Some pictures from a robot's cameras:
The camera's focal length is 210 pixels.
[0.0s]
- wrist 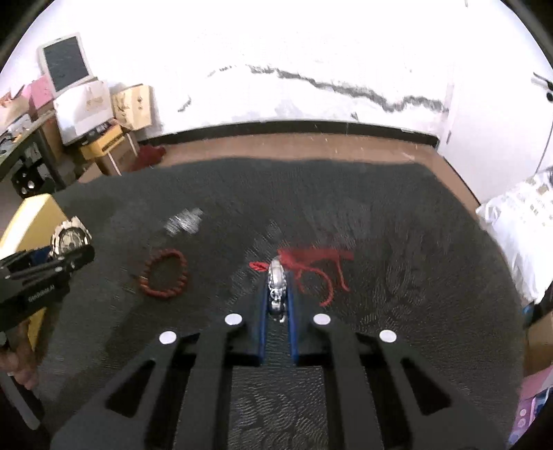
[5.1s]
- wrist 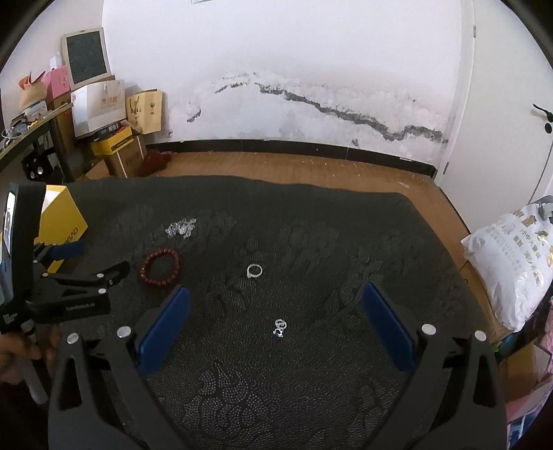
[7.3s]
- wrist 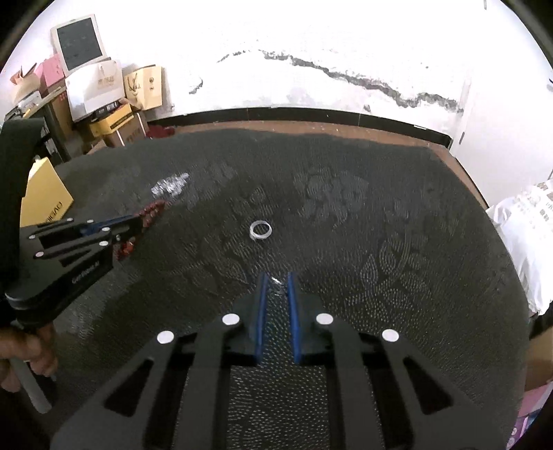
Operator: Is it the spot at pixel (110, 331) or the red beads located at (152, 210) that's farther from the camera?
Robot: The red beads located at (152, 210).
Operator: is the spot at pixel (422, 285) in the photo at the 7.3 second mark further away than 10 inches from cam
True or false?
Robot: False.
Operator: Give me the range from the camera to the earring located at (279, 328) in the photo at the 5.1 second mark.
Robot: Approximately 8.4 inches.
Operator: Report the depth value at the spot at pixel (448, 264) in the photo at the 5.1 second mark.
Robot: Approximately 10.6 inches.
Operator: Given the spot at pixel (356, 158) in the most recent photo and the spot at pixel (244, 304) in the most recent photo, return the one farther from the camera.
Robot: The spot at pixel (356, 158) in the most recent photo.
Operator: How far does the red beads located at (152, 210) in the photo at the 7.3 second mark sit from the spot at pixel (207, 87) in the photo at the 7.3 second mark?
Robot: Approximately 55.7 inches.
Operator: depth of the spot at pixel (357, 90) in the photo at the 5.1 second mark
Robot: Approximately 44.0 inches.
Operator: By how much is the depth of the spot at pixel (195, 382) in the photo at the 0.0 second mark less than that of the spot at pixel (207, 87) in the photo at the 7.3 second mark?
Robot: 45.3 inches.
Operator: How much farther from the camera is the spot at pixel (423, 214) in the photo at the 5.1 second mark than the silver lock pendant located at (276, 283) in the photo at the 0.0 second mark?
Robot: 37.6 inches.
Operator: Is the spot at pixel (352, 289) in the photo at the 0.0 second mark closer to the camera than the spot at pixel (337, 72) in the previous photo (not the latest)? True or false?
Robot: True.
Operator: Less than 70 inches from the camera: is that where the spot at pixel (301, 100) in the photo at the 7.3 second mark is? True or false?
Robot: True.
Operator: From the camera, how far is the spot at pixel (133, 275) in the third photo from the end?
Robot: Approximately 8.4 inches.
